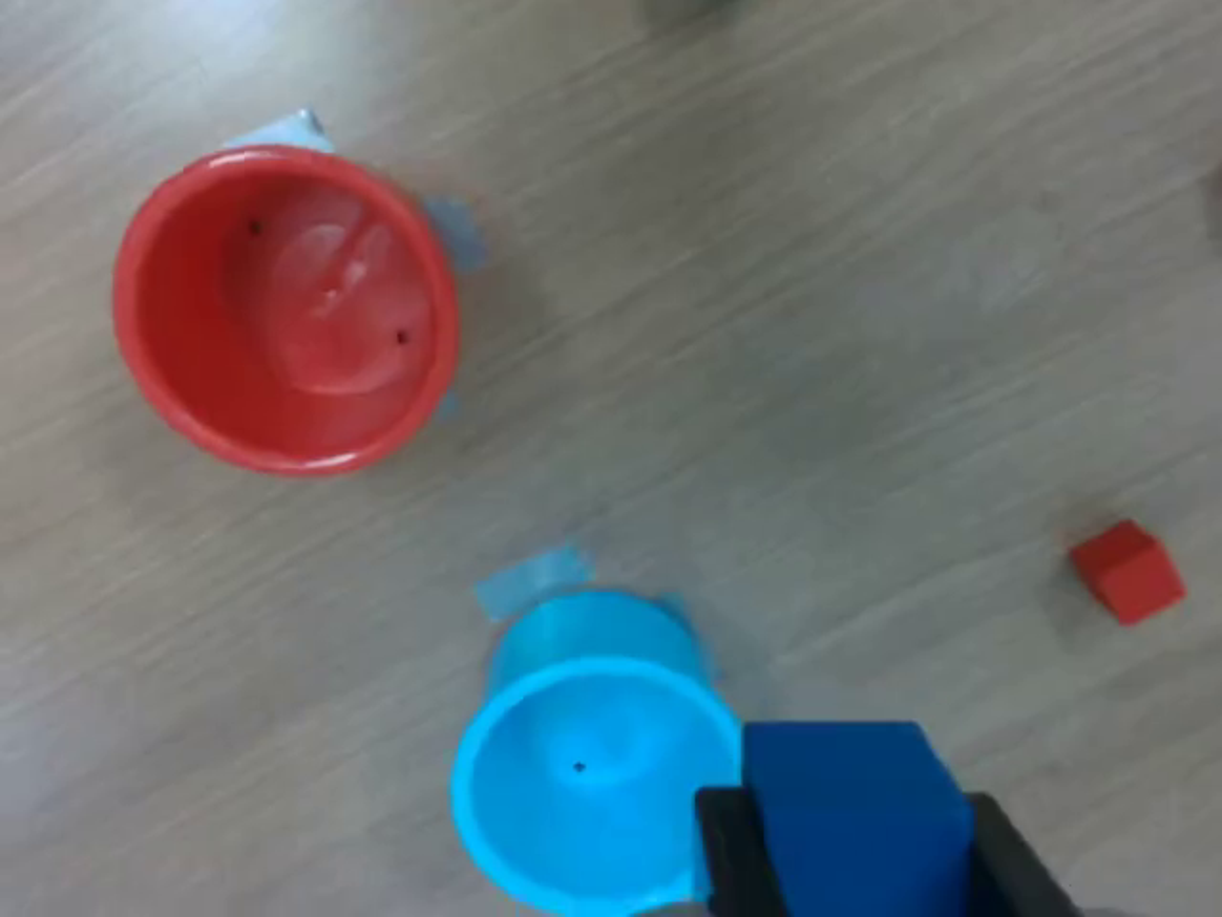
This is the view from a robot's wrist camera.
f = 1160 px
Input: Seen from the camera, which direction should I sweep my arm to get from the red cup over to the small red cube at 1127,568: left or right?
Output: Right
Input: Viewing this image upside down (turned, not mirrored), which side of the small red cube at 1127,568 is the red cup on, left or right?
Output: Right
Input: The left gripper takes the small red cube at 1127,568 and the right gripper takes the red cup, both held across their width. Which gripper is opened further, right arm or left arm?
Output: Right arm
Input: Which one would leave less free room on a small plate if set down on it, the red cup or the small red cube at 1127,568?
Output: The red cup
